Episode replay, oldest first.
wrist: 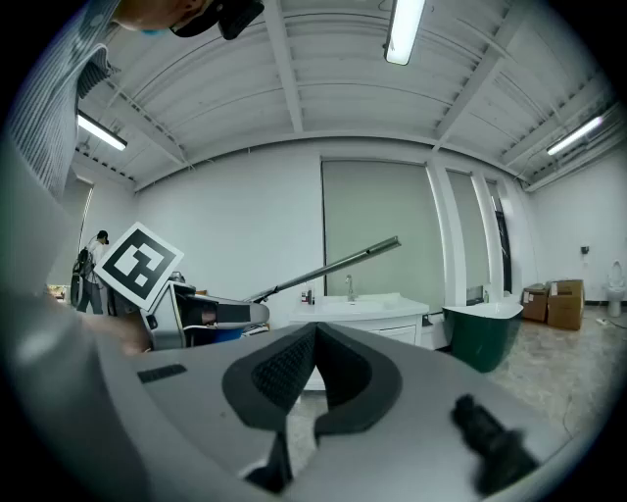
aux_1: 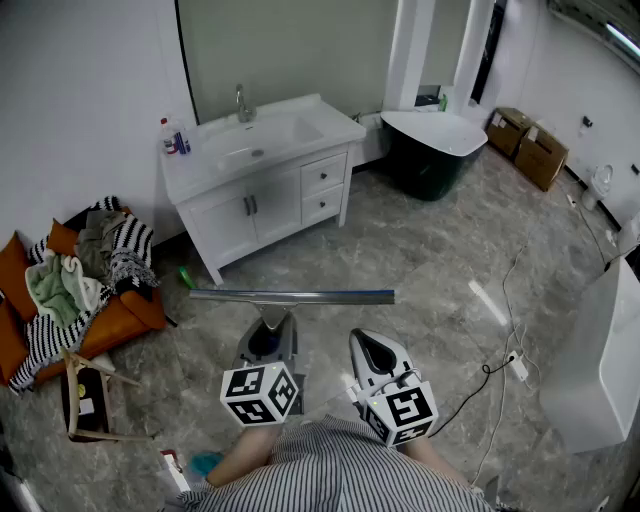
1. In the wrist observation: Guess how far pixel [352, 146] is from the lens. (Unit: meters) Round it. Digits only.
1.7
